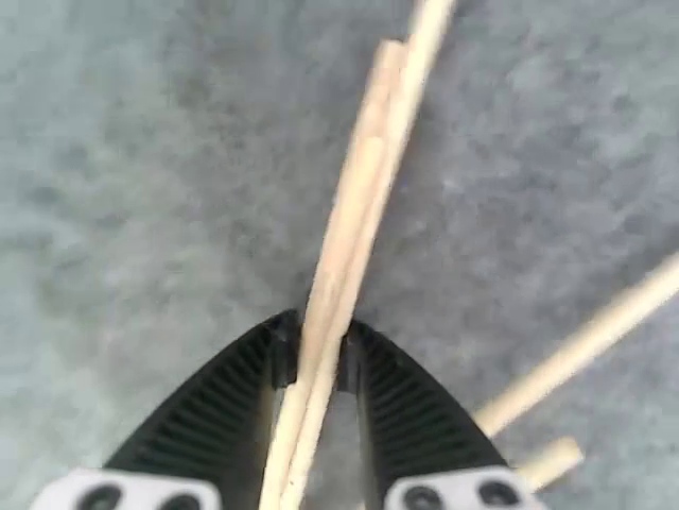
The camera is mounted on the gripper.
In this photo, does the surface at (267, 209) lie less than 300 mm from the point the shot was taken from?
yep
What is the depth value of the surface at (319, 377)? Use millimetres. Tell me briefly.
It's roughly 126 mm from the lens.
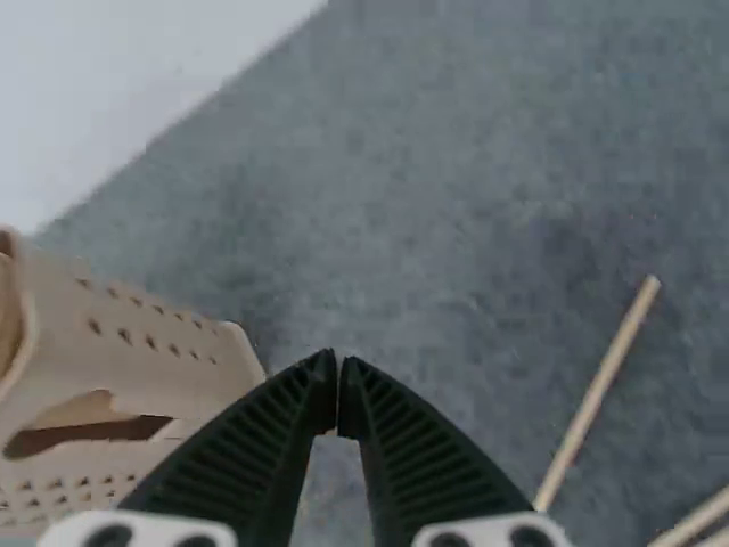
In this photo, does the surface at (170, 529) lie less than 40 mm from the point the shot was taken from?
nope
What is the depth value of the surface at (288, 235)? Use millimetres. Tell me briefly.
It's roughly 365 mm from the lens.
